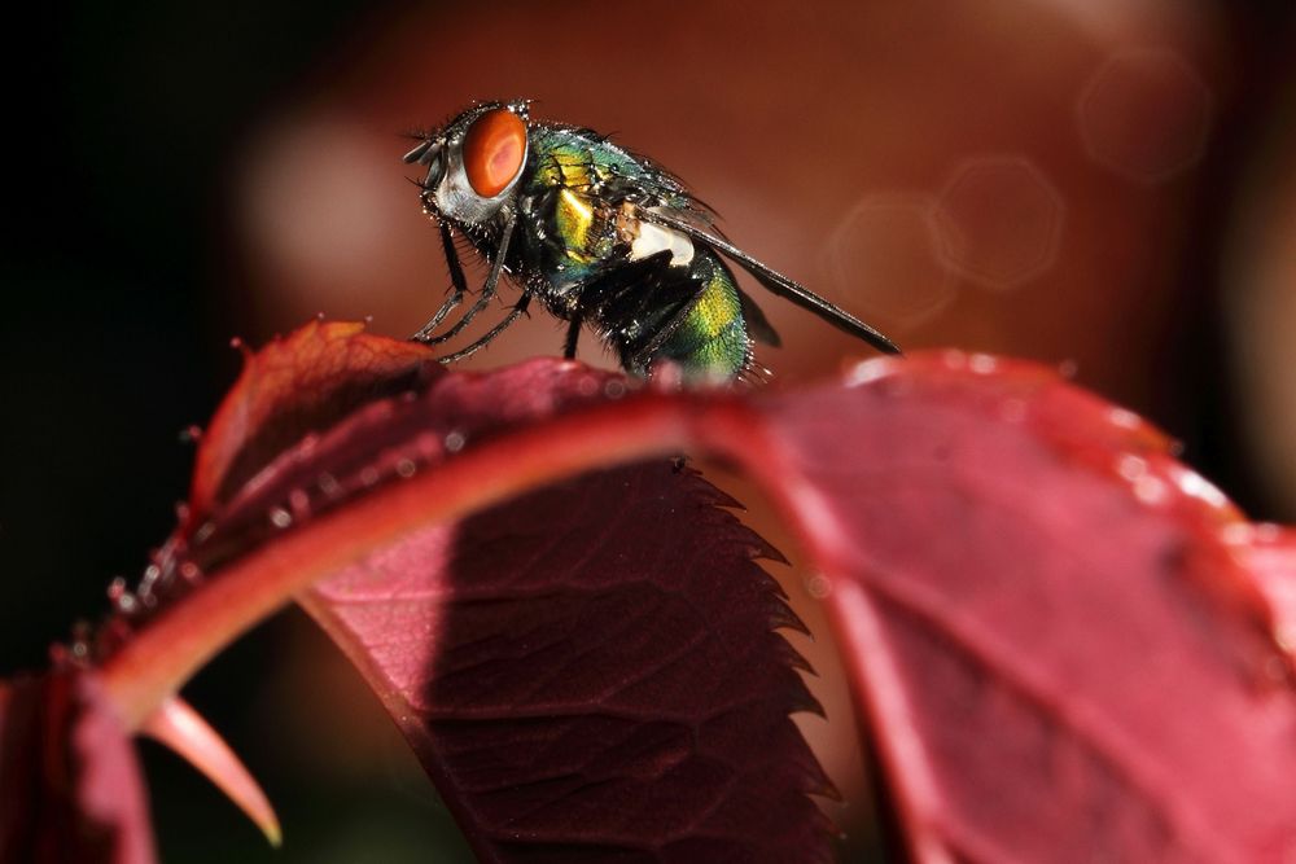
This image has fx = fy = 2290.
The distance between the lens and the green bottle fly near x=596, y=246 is 48 millimetres.
